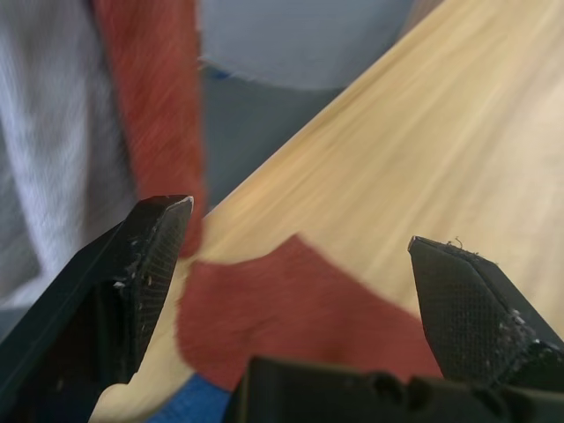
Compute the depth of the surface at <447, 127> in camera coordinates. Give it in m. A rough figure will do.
0.36 meters
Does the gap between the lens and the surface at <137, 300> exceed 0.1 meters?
no
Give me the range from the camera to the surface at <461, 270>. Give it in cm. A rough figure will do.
8 centimeters
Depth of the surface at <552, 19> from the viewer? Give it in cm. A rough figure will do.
42 centimeters
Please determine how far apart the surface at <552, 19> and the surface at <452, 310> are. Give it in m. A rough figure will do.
0.52 meters
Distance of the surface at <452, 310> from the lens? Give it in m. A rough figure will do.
0.08 meters
